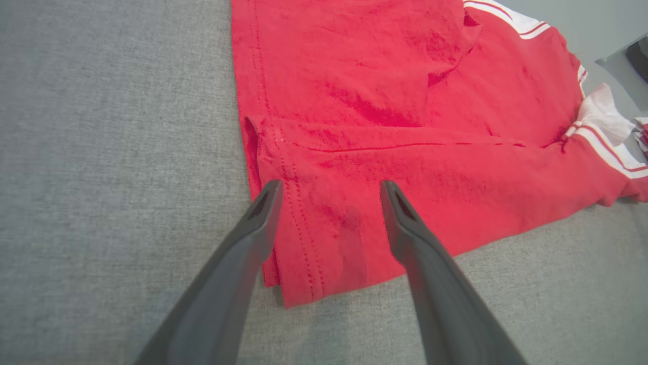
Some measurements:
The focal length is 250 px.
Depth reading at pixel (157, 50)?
131 millimeters.

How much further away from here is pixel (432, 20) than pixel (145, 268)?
95 millimeters.

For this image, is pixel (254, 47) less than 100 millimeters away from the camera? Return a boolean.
False

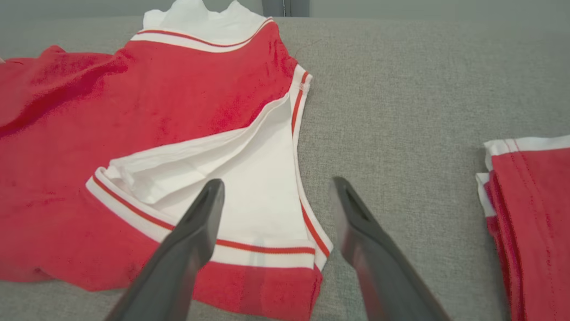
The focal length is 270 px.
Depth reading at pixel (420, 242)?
171 millimeters.

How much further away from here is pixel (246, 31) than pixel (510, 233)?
119 millimeters.

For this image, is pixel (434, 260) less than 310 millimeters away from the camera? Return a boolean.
True

